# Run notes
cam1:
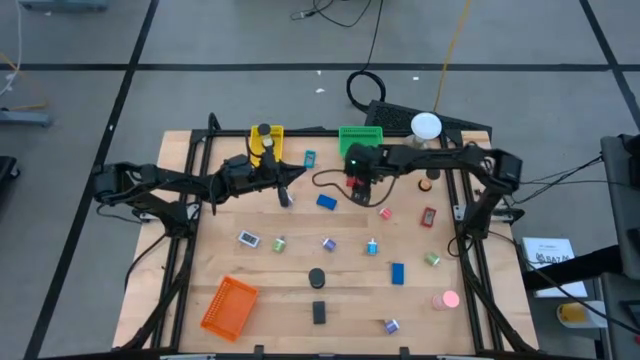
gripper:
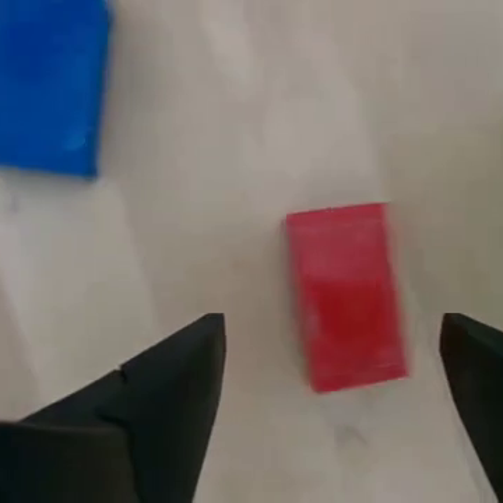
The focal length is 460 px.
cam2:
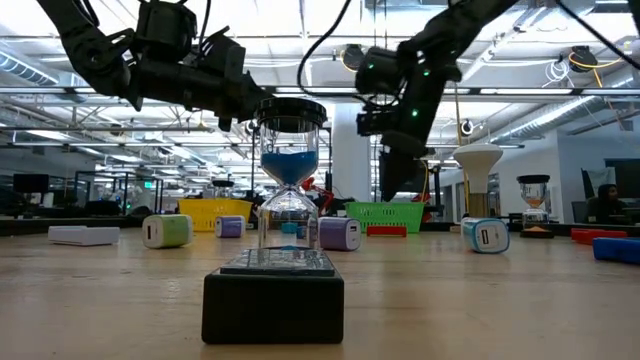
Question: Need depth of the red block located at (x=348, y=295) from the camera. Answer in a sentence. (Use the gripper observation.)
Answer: It's about 15.3 cm away.

